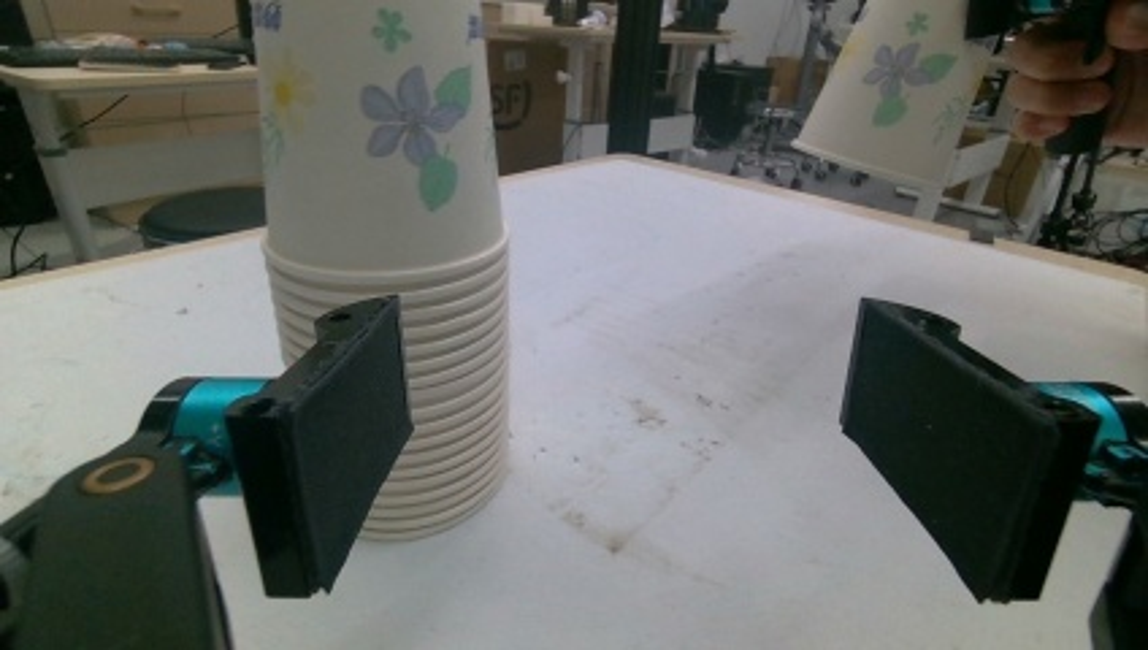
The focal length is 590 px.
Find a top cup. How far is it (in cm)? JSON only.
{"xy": [380, 163], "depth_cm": 14.2}
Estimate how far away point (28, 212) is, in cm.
203.6
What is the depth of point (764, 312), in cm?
36.0
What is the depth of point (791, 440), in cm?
25.1
